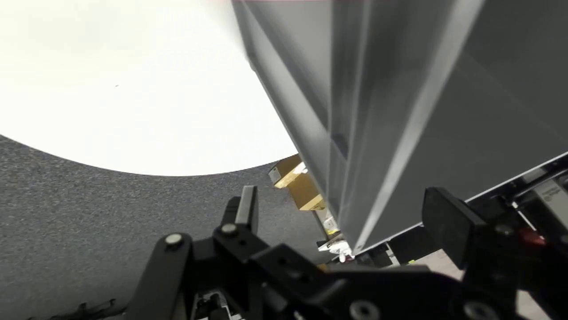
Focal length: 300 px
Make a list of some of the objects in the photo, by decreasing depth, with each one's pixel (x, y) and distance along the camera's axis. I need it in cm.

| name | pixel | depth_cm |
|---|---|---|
| brown cardboard box | [282, 173] | 253.2 |
| brown cardboard box | [306, 196] | 252.7 |

